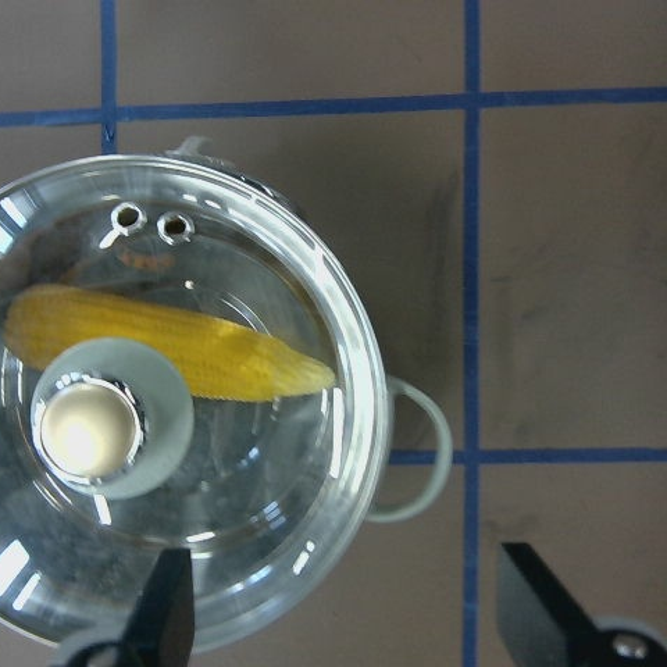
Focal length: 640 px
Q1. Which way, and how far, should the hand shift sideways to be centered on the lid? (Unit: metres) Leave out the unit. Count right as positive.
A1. -0.075

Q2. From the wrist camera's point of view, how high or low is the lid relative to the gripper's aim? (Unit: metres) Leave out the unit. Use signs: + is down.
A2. -0.035

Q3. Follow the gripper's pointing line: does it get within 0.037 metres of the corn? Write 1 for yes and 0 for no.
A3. 0

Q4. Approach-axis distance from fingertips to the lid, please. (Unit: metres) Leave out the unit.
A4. 0.098

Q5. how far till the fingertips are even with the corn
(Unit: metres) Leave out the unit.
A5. 0.184

